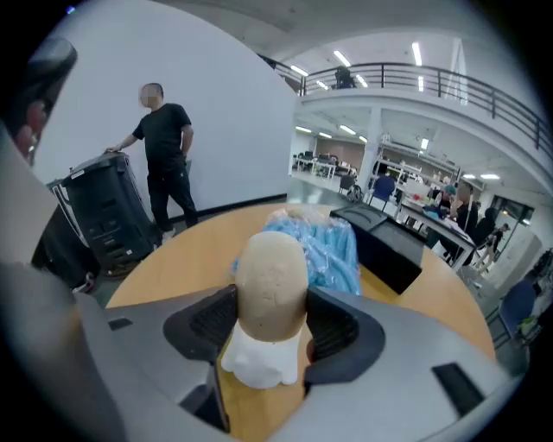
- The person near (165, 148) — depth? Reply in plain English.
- 0.72 meters.
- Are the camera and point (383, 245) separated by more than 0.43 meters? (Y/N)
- N
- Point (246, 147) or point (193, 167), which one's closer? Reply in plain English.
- point (193, 167)
